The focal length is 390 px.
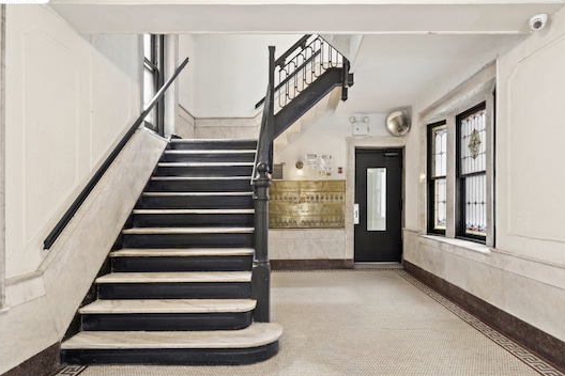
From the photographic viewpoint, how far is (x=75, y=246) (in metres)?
2.79

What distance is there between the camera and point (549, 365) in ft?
8.66

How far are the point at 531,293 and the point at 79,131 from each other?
141 inches

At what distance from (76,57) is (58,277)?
5.20 ft

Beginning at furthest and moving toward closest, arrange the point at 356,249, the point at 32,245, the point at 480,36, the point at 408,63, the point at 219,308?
1. the point at 356,249
2. the point at 408,63
3. the point at 480,36
4. the point at 219,308
5. the point at 32,245

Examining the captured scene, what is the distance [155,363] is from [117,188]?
1626 millimetres

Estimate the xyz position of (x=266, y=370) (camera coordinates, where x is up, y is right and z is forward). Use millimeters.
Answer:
(-1195, -102, 2561)

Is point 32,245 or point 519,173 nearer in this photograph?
point 32,245

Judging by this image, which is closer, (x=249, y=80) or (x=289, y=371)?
(x=289, y=371)

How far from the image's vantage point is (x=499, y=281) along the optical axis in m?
3.37

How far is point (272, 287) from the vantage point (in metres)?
4.99

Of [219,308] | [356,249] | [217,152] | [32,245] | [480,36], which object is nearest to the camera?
[32,245]

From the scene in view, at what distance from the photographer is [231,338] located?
270cm

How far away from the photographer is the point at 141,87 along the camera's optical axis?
172 inches

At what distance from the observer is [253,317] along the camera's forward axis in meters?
3.04

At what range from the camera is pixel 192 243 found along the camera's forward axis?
3649 mm

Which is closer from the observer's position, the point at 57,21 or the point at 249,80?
the point at 57,21

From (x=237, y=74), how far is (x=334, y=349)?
547 centimetres

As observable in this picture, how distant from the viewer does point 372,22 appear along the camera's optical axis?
110 inches

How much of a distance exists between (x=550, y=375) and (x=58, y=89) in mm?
3715

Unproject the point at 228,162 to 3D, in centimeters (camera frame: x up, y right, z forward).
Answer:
(32, -68, 493)

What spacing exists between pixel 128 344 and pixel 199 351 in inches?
18.5

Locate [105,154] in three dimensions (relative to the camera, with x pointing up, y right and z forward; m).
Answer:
(0.30, -1.56, 3.43)
